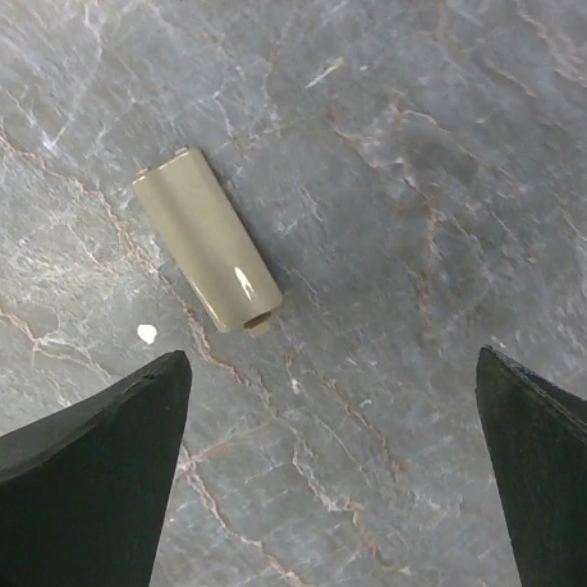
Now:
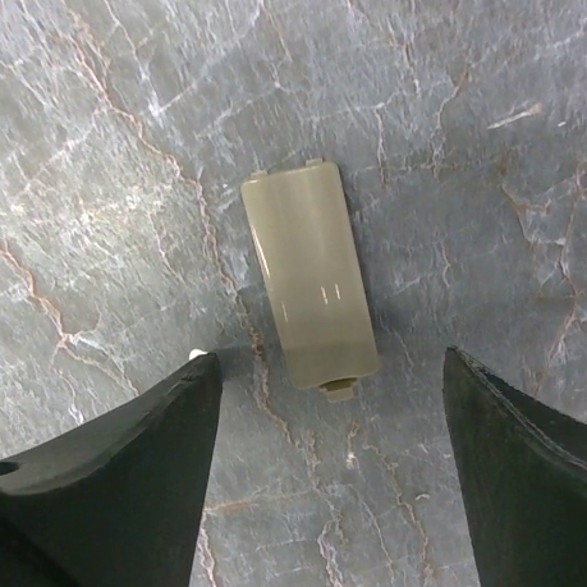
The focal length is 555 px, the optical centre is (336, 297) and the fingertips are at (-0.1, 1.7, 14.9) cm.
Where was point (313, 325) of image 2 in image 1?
[221, 280]
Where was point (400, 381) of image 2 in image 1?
[312, 309]
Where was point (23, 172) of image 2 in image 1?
out of view
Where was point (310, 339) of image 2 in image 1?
[222, 292]
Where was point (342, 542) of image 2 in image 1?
[313, 459]
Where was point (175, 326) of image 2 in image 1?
[119, 310]
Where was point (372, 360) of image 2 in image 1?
[275, 293]
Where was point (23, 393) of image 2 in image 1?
[19, 396]
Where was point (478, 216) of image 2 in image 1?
[325, 158]
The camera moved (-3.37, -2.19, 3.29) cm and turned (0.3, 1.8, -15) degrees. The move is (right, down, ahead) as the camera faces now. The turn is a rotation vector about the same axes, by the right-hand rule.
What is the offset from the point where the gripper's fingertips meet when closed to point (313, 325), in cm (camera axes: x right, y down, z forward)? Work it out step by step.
Match in image 1: (221, 280)
Lens distortion: small
Without the rotation = (221, 280) rotated by (-0.3, -1.8, 15) degrees = (211, 251)
Parallax in x = 211 - 313 = -102 px
Pixels from centre = 211 - 336 = -125 px
Depth = (focal length * move right - pixels from centre * move ahead) / parallax = (555 * (-3.37) - (-125) * 3.29) / (-102) = (-1870.35 - (-411.25)) / (-102) = -1459.1 / (-102) = 14.3 cm
Right of the camera = (x - centre x) * depth / focal length = (313 - 336) * 14.3 / 555 = -0.6 cm
Down from the camera = (y - centre y) * depth / focal length = (325 - 297) * 14.3 / 555 = 0.7 cm
From the fingertips = (right, down, depth) - fingertips = (-0.6, 0.7, 14.3) - (-0.1, 1.7, 14.9) = (-0.5, -1.0, -0.6) cm
Is that point where the fingertips would close? maybe
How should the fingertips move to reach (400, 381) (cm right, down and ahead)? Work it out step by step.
Match in image 1: (312, 309)
Lens distortion: small
Without the rotation = (312, 309) rotated by (-0.3, -1.8, 15) degrees = (292, 303)
Parallax in x = 292 - 400 = -108 px
Pixels from centre = 292 - 336 = -44 px
Depth = (focal length * move right - pixels from centre * move ahead) / parallax = (555 * (-3.37) - (-44) * 3.29) / (-108) = (-1870.35 - (-144.76)) / (-108) = -1725.59 / (-108) = 16.0 cm
Right of the camera = (x - centre x) * depth / focal length = (400 - 336) * 16.0 / 555 = 1.8 cm
Down from the camera = (y - centre y) * depth / focal length = (381 - 297) * 16.0 / 555 = 2.4 cm
From the fingertips = (right, down, depth) - fingertips = (1.8, 2.4, 16.0) - (-0.1, 1.7, 14.9) = (1.9, 0.7, 1.1) cm
Is that point where the fingertips would close? maybe
